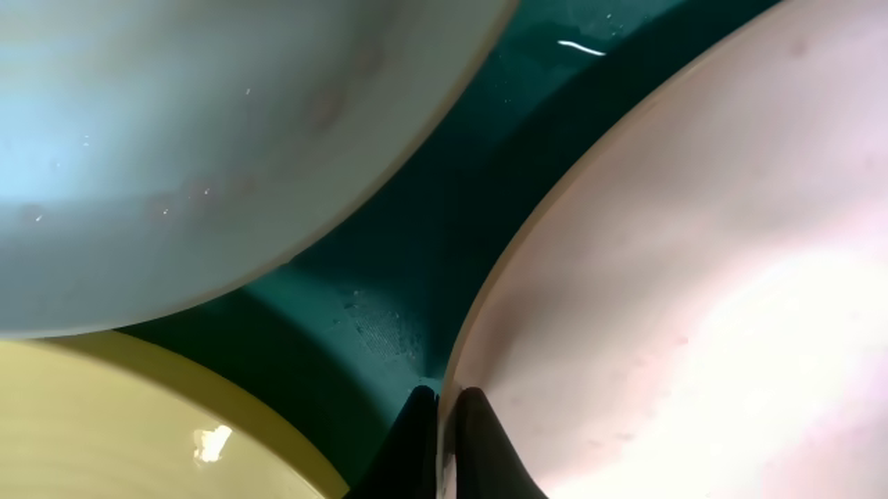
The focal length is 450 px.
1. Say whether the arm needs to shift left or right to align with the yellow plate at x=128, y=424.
left
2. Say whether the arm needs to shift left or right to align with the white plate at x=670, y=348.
right
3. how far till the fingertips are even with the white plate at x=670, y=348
8mm
